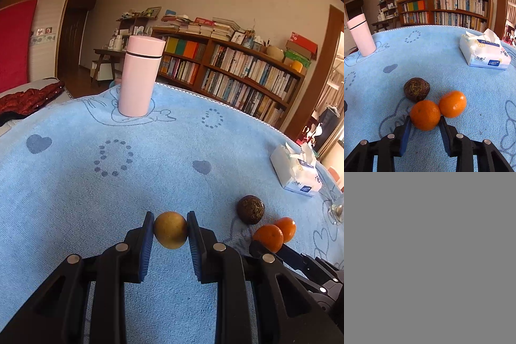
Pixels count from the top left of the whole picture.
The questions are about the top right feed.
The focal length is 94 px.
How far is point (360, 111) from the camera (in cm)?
14.3
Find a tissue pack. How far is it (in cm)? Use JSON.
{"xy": [484, 51], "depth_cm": 15.3}
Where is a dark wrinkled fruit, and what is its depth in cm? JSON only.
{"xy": [416, 89], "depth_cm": 13.4}
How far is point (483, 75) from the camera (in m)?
0.166
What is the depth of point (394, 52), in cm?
24.1
